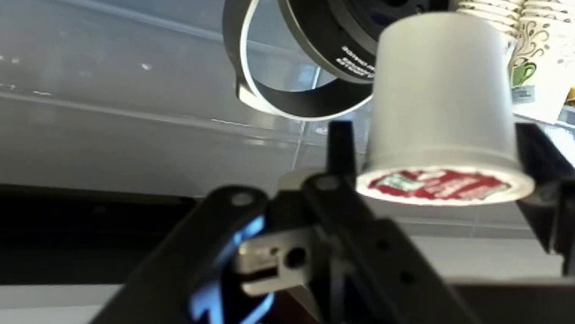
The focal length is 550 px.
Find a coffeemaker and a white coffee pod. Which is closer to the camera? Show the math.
Coffeemaker: pixel (341, 12), depth ≈ 26.6 cm
White coffee pod: pixel (442, 87), depth ≈ 14.6 cm
Compare the depths: 14.6 < 26.6
Answer: white coffee pod
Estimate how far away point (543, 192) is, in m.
0.14
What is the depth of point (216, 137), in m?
0.66
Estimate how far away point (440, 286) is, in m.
0.08
